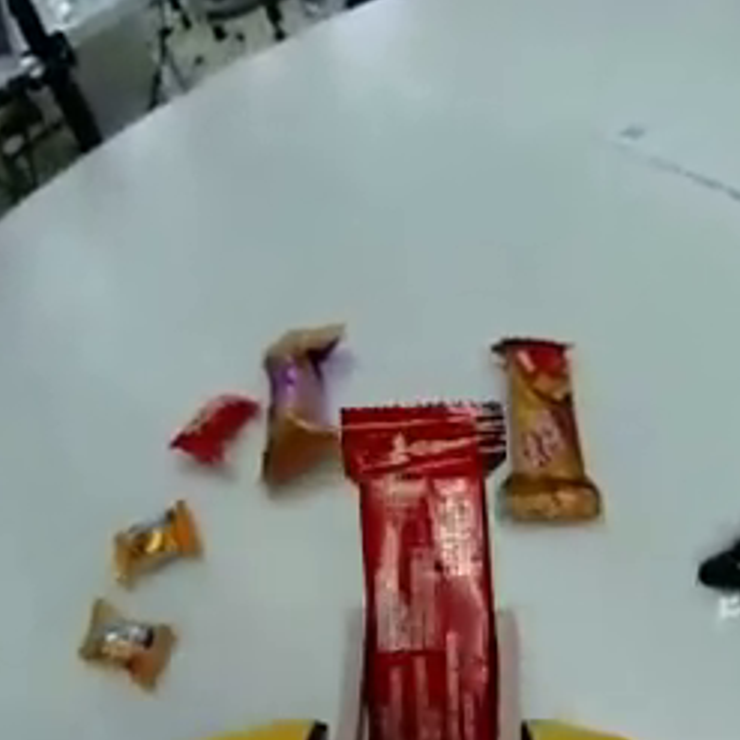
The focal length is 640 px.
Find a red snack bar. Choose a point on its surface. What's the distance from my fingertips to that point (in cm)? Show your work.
Where the fingertips would meet: pixel (473, 688), depth ≈ 12.8 cm
Red snack bar: pixel (414, 459), depth ≈ 13.7 cm
Forward = object depth - fingertip depth = 13.7 - 12.8 = 0.9 cm
Right of the fingertips ≈ -1.3 cm
Down from the fingertips ≈ -4.9 cm
Distance = √(forward² + right² + down²) = √(0.9² + (-1.3)² + (-4.9)²) = 5.1 cm
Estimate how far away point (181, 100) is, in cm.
60.2
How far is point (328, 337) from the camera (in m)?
0.286
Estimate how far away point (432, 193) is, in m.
0.375
